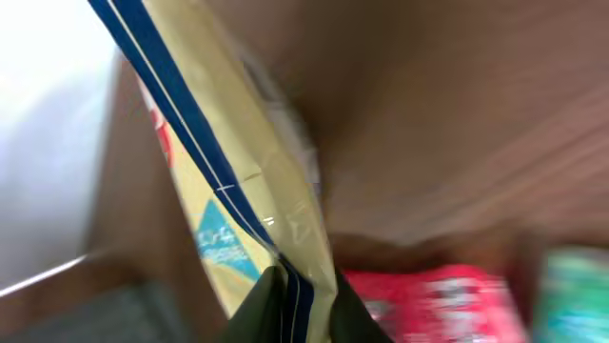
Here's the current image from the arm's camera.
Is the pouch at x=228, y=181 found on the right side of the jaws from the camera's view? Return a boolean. False
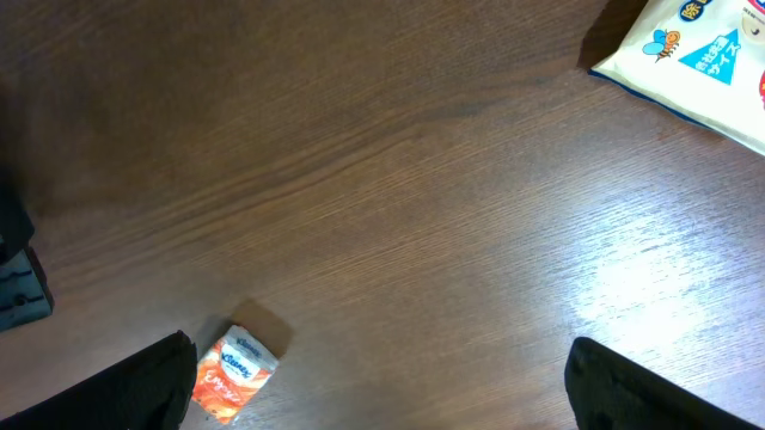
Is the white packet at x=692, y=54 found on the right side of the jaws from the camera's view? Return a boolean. True
